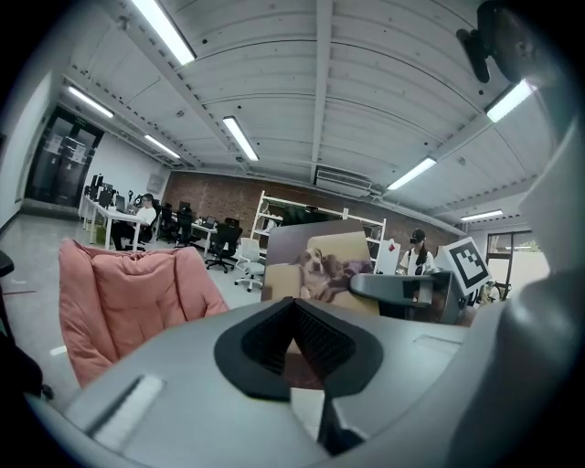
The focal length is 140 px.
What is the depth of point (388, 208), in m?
3.405
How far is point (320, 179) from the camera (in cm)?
323.8
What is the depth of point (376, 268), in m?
2.876
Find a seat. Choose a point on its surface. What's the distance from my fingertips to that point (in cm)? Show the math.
Where the fingertips would meet: at (300, 294), depth ≈ 11.0 cm
Seat: at (250, 267), depth ≈ 227.8 cm
Forward = object depth − fingertip depth = 227.8 − 11.0 = 216.8 cm
Right of the fingertips ≈ -70.0 cm
Down from the fingertips ≈ 57.3 cm
Distance = √(forward² + right² + down²) = √(216.8² + (-70.0)² + 57.3²) = 234.9 cm
